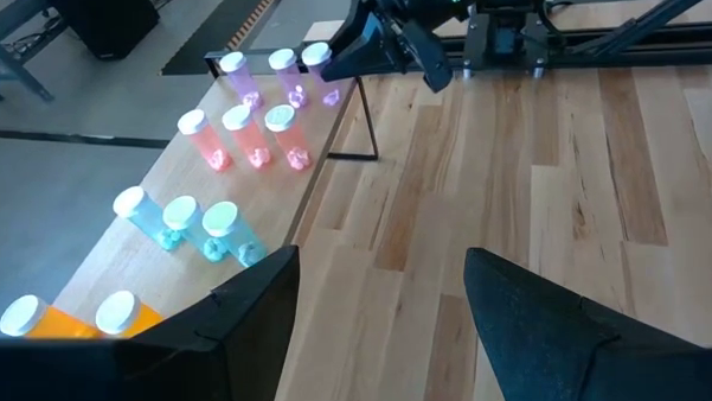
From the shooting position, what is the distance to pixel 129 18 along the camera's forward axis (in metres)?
3.027

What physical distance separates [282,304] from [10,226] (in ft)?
8.635

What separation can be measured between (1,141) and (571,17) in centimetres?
339.4

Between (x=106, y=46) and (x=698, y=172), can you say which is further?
(x=106, y=46)

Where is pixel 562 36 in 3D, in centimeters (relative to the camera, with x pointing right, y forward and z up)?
(31.6, 58.4, 25.2)

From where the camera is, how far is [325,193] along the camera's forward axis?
542 mm

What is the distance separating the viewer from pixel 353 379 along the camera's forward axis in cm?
38.5

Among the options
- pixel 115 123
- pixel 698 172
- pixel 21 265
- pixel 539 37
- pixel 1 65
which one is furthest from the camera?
pixel 1 65

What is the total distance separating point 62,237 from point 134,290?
6.492 ft

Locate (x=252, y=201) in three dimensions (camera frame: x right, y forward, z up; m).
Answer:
(-0.096, 0.356, -0.001)

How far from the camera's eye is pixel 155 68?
2.748m

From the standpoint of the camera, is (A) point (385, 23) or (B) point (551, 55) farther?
(B) point (551, 55)

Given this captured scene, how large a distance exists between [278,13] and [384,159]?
105.61 inches

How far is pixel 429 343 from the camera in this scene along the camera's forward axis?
1.278 feet

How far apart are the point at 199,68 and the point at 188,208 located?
2.659m

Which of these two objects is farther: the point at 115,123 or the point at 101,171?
the point at 115,123

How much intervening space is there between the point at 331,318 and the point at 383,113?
1.113ft

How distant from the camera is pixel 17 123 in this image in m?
2.685

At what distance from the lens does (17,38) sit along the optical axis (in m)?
3.057

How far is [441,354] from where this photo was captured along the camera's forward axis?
381 mm

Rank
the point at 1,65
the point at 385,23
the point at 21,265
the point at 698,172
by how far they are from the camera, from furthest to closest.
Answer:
1. the point at 1,65
2. the point at 21,265
3. the point at 698,172
4. the point at 385,23

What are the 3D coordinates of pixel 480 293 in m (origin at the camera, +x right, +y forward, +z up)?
(0.031, 0.097, -0.024)

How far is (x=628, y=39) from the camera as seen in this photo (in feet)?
1.749
